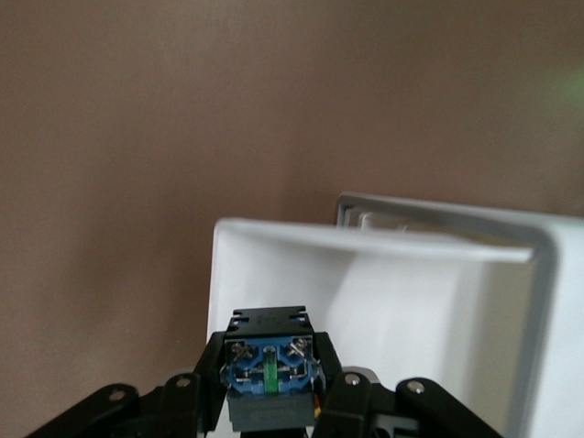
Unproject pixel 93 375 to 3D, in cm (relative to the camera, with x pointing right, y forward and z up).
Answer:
(-21.8, 38.8, -17.2)

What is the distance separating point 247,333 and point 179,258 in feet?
0.897

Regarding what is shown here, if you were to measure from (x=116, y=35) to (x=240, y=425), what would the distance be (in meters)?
0.369

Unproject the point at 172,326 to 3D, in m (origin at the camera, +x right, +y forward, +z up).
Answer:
(-0.134, 0.397, -0.121)

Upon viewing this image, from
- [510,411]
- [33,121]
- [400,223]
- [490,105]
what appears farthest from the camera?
[490,105]

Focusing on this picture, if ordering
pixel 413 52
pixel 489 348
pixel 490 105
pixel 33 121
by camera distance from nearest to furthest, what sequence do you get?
pixel 489 348
pixel 33 121
pixel 413 52
pixel 490 105

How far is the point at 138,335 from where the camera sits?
1.287 feet

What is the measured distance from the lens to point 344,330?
20.8cm

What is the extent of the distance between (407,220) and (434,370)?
107 millimetres

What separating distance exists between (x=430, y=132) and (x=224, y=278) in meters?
0.347

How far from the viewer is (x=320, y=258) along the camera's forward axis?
0.197 meters

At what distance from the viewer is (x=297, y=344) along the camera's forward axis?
0.136m

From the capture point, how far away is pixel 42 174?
0.350 metres

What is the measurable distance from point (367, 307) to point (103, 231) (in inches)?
11.50

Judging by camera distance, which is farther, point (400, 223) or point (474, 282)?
point (400, 223)

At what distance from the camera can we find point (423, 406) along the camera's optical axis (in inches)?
3.90

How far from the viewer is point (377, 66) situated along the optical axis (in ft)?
1.335

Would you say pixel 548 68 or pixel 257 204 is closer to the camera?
pixel 257 204

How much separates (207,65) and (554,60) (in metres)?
0.442

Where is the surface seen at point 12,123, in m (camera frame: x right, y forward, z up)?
(-0.268, 0.339, 0.092)

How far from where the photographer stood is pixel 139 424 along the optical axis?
0.103 m

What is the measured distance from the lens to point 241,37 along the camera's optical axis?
37.1 centimetres
